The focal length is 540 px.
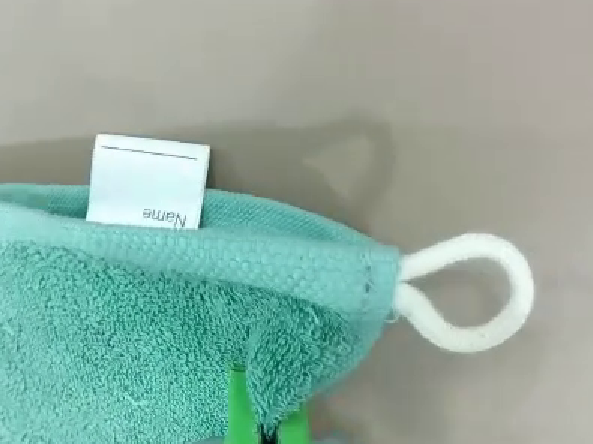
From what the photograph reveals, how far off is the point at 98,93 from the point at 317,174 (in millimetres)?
62

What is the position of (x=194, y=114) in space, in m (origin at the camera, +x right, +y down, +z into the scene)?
(-0.026, -0.028, 0.137)

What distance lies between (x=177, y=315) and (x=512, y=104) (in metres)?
0.104

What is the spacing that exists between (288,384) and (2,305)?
87mm

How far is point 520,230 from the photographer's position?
147 mm

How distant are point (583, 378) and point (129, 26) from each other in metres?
0.180

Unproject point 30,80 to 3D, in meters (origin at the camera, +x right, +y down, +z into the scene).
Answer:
(-0.072, -0.040, 0.134)

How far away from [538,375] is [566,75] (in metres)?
0.098

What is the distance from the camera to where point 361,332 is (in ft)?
0.438

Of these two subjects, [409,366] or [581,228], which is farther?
[409,366]

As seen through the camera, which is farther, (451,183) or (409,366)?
(409,366)

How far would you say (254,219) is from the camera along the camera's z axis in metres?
0.137

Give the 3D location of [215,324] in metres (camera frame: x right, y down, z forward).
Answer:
(-0.021, 0.027, 0.139)

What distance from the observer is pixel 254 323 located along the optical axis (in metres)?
0.138

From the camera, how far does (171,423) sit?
0.498 ft

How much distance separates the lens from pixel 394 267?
0.124 meters

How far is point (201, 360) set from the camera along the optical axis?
0.144 meters

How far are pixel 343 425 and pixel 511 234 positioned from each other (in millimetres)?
84

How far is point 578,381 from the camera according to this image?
0.548ft

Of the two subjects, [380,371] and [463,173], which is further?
[380,371]

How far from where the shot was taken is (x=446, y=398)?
171 millimetres
